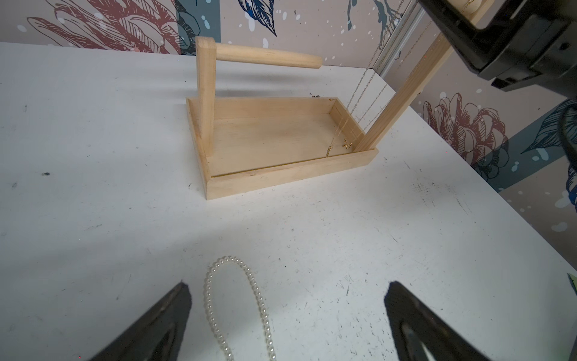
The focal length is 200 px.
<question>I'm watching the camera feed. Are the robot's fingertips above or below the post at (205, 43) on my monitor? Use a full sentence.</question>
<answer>The robot's fingertips appear below the post at (205, 43) in the picture.</answer>
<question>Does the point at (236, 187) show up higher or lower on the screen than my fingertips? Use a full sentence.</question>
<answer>The point at (236, 187) is higher in the image.</answer>
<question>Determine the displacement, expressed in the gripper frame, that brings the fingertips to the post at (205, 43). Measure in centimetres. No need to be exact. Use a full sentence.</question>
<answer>My fingers reach the post at (205, 43) once I move 8 centimetres left, 11 centimetres up and 16 centimetres forward.</answer>
